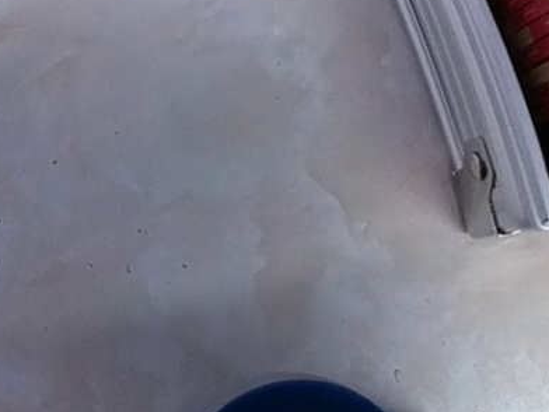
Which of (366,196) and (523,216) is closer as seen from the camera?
(523,216)

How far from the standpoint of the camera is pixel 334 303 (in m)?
0.100

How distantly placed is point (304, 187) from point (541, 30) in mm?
56

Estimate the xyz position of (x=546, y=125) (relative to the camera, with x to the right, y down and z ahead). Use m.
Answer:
(0.046, -0.014, 0.074)

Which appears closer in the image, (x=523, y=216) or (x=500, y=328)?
(x=523, y=216)

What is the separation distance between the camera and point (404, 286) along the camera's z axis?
10.0 centimetres

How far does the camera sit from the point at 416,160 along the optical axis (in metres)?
0.103

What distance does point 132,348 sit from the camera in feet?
0.324

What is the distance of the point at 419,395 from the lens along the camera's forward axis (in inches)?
3.83

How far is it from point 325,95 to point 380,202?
0.026m

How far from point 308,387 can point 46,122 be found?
8.2 centimetres

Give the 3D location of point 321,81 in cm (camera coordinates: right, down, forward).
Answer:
(1.0, -2.7, 10.6)

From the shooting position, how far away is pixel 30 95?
106 millimetres

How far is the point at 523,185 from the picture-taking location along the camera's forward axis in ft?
0.232

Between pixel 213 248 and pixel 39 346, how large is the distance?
0.150 feet

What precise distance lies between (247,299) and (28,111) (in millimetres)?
67

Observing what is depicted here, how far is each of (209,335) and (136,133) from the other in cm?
4.6

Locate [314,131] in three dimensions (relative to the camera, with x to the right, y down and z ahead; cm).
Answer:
(0.8, -1.6, 10.4)

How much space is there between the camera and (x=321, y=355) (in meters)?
0.098

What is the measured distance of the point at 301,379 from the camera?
3.85 inches

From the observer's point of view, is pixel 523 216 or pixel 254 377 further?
pixel 254 377
